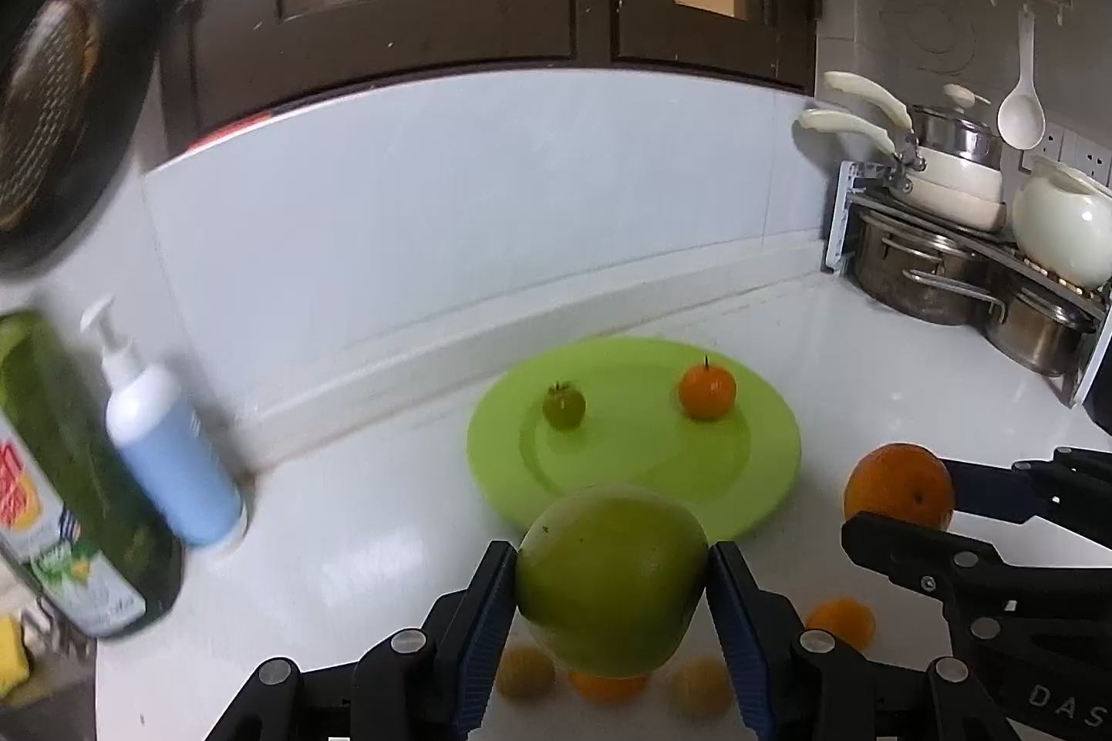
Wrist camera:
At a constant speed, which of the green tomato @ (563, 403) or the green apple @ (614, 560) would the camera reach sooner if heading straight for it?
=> the green apple
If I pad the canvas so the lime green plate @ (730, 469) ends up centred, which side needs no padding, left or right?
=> left
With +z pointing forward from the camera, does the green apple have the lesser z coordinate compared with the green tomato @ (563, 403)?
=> yes
